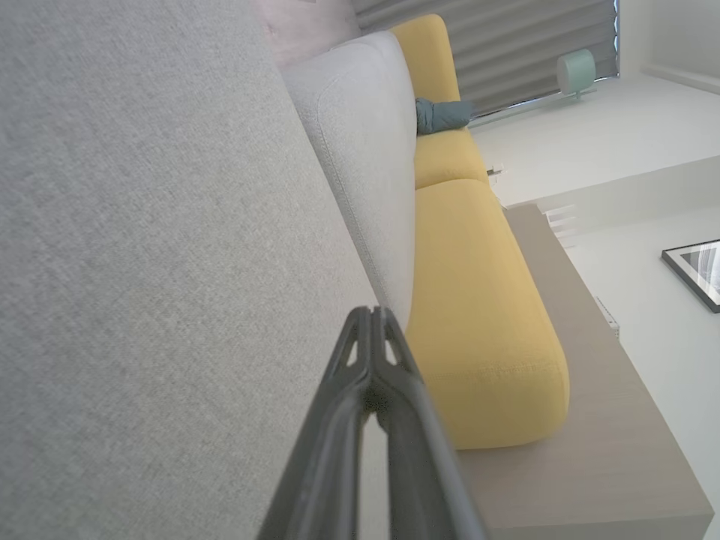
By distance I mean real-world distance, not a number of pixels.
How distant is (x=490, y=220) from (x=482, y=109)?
9.007 ft

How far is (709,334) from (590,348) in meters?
0.597

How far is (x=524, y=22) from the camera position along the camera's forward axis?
10.321 feet

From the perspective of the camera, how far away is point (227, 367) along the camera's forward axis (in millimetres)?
194

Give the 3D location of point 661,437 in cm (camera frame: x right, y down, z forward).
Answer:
(71.2, 39.5, 80.4)

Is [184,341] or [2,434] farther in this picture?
[184,341]

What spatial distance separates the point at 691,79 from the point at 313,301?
3.573 meters

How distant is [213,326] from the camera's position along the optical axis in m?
0.191

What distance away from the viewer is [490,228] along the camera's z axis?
124.2 cm

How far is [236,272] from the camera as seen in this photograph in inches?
8.53

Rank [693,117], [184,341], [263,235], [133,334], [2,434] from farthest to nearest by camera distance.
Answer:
[693,117], [263,235], [184,341], [133,334], [2,434]

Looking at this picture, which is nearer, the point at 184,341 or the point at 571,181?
the point at 184,341

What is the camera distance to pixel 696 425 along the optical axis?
3.350 feet

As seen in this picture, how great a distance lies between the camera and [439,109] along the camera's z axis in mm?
2404

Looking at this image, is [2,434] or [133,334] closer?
[2,434]

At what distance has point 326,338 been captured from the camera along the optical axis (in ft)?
1.000

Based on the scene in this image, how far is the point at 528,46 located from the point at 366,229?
11.562 feet

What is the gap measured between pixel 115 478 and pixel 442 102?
2.719 metres

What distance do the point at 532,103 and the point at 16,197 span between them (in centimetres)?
400.3

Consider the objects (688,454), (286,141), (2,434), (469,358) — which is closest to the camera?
(2,434)

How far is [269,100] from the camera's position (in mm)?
325

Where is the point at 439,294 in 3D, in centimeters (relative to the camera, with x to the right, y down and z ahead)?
(21.7, 6.7, 100.4)

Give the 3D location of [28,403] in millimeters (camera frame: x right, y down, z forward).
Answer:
(-106, 43, 113)
